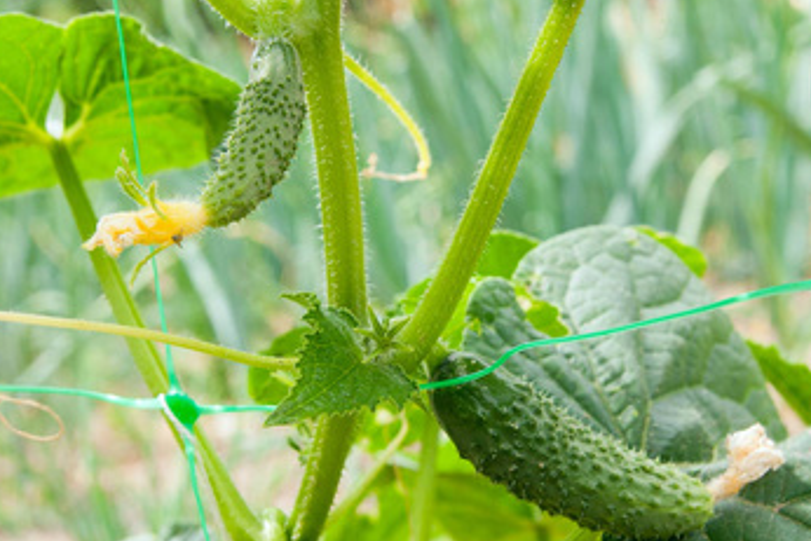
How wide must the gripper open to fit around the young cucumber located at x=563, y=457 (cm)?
2.4 centimetres

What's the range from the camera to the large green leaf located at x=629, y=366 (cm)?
48.3 centimetres

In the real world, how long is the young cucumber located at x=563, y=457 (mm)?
76 millimetres

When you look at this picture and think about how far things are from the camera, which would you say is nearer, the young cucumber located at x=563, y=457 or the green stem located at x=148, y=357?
the young cucumber

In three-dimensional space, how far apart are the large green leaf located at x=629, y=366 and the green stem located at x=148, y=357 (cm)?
14.4 centimetres

